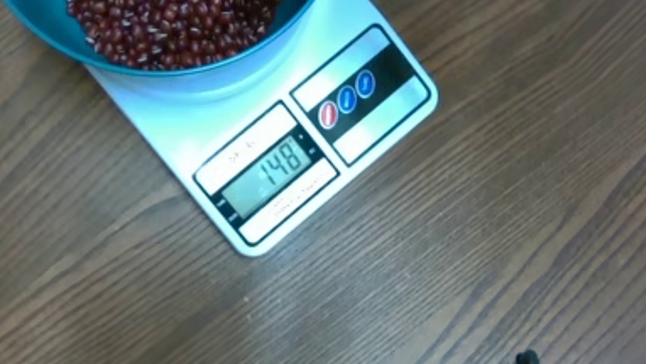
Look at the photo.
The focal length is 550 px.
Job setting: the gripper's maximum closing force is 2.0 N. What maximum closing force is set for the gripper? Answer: The maximum closing force is set to 2.0 N.
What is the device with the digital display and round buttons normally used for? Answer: It is normally used for weighing things such as food ingredients.
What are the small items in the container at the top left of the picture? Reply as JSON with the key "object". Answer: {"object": "dark red beans"}
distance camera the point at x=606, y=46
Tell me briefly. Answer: Roughly 379 millimeters.
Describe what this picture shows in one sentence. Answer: A teal bowl of small dark red beans sits on a white digital kitchen scale on a brown wood-grain surface.
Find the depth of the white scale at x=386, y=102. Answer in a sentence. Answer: The camera is 332 millimeters from the white scale at x=386, y=102.
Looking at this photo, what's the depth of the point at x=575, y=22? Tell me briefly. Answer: Estimated at 377 millimeters.
